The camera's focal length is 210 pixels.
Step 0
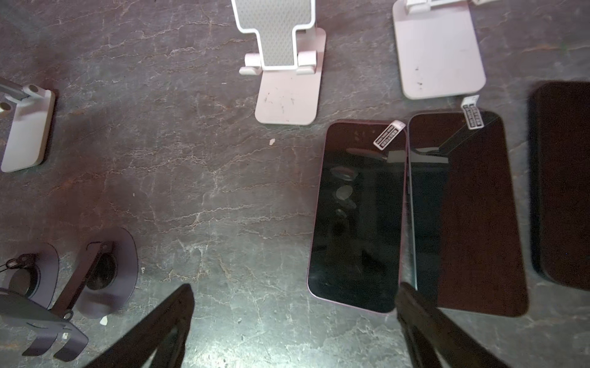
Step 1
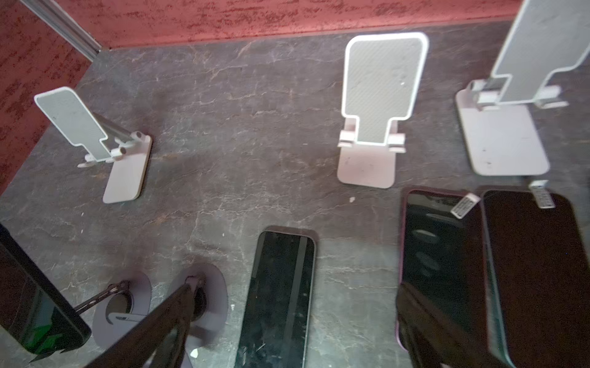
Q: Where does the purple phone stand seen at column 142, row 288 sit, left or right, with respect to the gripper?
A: Left
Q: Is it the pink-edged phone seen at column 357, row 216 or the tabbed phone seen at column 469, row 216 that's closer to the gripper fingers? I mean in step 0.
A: The pink-edged phone
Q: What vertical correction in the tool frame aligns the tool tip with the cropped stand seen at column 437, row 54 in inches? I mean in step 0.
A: Up by 4.0in
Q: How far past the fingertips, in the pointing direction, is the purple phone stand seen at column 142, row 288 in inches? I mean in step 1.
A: 4.7in
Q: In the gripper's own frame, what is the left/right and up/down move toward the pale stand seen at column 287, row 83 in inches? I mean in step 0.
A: Left by 0.2in / up by 3.0in
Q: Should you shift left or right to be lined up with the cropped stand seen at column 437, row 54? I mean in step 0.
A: Right
